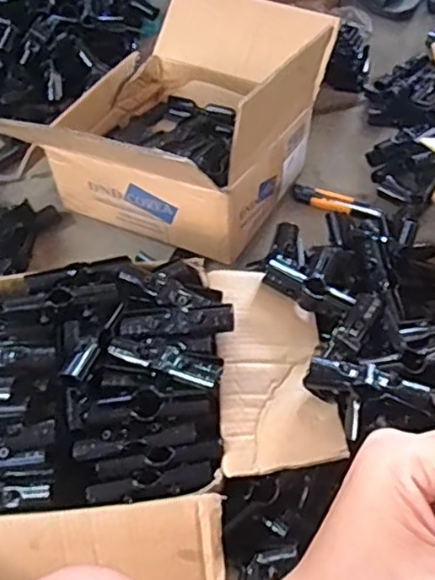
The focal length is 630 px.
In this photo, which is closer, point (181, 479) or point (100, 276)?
point (181, 479)

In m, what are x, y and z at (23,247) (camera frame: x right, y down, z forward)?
(-0.295, -0.066, 0.978)

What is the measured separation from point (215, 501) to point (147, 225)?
0.435 meters

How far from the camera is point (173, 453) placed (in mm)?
684

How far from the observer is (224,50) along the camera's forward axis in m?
1.057

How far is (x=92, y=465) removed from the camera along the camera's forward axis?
681 millimetres

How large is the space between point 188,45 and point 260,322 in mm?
559

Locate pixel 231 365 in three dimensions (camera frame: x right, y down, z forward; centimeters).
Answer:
(1.8, 8.8, 74.9)

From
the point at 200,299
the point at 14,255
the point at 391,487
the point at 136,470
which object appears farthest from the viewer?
the point at 14,255

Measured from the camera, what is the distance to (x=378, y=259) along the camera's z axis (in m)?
0.848

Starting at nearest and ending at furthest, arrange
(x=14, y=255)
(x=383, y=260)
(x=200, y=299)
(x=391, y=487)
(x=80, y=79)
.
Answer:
(x=391, y=487) < (x=200, y=299) < (x=383, y=260) < (x=14, y=255) < (x=80, y=79)

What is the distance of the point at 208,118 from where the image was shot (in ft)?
3.494

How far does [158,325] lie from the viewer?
73.7cm

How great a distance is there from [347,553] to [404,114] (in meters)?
1.007

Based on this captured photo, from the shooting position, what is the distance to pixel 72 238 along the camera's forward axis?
1035 millimetres

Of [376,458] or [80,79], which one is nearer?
[376,458]

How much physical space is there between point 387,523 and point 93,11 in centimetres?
125.3

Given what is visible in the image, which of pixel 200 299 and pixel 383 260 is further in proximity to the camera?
pixel 383 260

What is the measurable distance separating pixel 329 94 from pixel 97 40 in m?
0.461

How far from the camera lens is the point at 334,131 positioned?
115.8cm

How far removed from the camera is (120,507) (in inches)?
26.61

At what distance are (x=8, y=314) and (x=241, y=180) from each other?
344 millimetres

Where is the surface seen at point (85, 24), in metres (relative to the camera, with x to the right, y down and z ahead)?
(-0.251, -0.509, 1.196)
